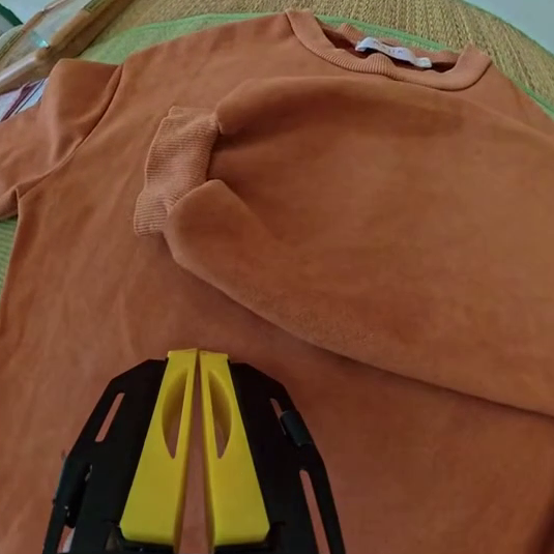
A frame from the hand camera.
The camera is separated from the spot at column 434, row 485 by 14 cm.
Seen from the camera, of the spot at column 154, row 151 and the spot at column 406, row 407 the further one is the spot at column 154, row 151.
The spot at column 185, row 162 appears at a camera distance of 19 cm.
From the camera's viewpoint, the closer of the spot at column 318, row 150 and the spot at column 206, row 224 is the spot at column 206, row 224.
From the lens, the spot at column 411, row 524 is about 13 cm away.
